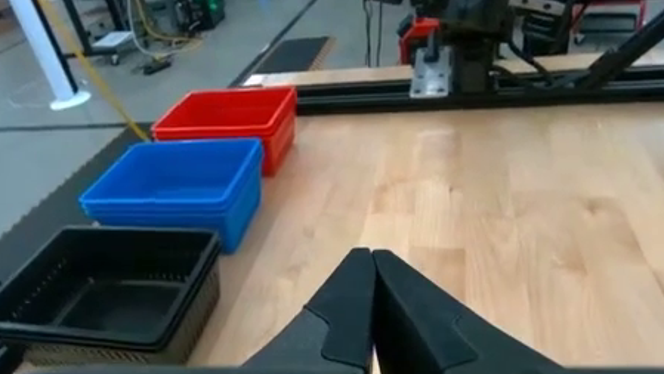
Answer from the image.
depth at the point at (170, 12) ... 4500 millimeters
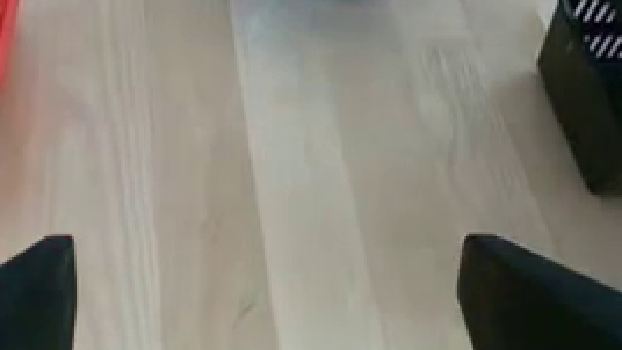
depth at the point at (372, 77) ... 407 millimeters
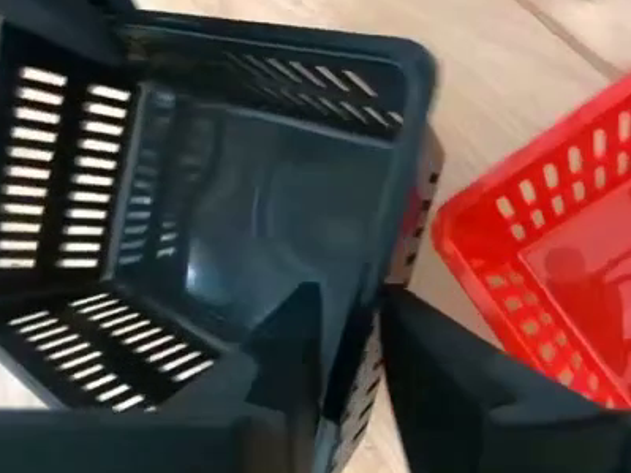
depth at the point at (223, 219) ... 171 millimeters
